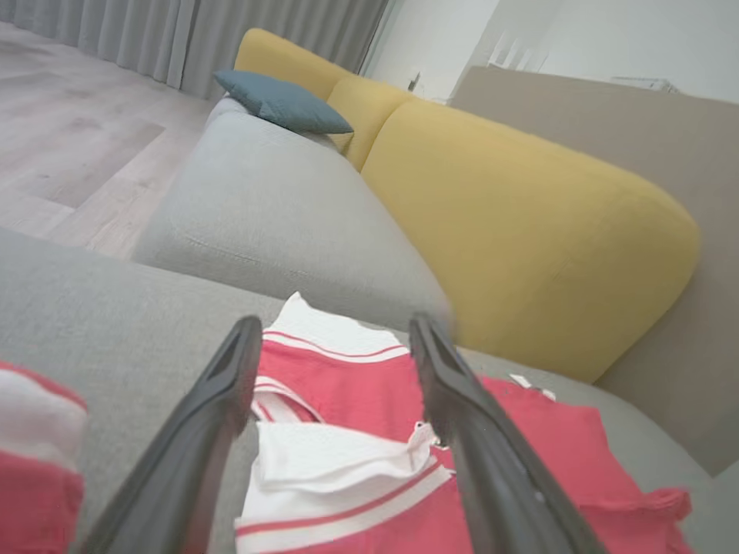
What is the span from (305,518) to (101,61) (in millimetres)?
3717

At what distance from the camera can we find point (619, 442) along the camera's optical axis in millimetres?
482

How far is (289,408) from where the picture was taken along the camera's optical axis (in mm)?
261

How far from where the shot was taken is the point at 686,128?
2.760ft

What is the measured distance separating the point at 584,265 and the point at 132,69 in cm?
359.9

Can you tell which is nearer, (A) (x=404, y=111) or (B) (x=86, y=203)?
(B) (x=86, y=203)

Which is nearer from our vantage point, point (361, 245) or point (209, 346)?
point (209, 346)

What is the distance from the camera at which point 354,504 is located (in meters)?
0.210

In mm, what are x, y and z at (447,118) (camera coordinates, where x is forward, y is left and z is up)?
(1164, -230, 473)

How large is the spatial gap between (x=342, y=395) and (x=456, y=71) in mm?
1858

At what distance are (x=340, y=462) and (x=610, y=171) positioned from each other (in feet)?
2.283

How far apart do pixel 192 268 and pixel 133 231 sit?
699 mm

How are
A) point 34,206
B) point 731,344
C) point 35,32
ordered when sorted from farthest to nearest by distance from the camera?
point 35,32 > point 34,206 > point 731,344

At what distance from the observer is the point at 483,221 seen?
812 millimetres

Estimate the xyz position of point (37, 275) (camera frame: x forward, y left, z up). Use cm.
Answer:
(28.0, 27.3, 0.2)

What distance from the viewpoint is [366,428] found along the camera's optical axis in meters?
0.282

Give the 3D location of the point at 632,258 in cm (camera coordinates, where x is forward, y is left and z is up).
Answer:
(63.9, -42.2, 2.9)

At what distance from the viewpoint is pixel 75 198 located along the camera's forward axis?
1.041m

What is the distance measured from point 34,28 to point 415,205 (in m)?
3.493

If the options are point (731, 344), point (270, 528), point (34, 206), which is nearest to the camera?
point (270, 528)

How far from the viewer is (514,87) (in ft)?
4.595

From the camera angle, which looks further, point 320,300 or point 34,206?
point 34,206

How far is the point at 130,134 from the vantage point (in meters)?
1.682
